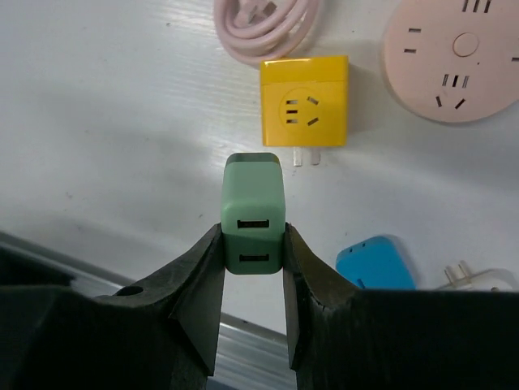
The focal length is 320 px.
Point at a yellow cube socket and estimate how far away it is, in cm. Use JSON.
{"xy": [303, 89], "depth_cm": 21.1}
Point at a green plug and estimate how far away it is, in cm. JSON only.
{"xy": [253, 192], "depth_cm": 12.8}
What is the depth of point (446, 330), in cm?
3.2
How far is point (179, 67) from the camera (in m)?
0.287
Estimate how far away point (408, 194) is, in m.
0.272
